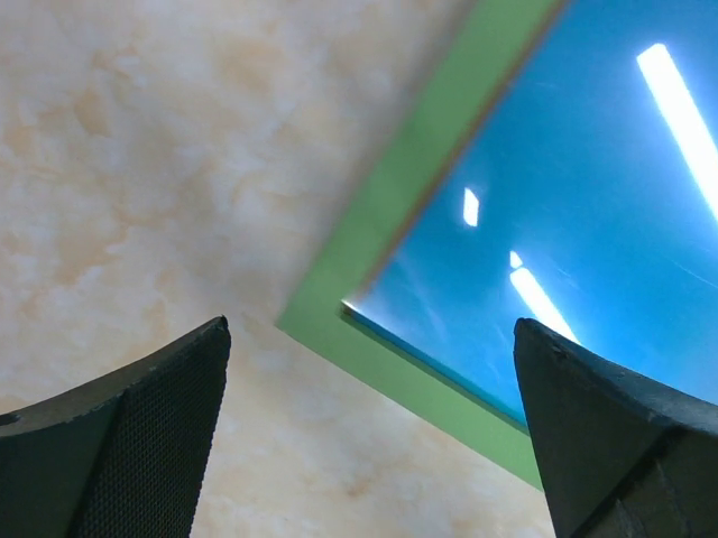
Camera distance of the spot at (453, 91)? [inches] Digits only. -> 7.0
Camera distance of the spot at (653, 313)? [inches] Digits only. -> 7.7
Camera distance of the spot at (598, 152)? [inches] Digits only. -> 7.1
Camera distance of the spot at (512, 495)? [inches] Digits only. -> 9.5
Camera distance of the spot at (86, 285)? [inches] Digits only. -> 9.2
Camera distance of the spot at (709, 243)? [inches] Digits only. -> 7.3
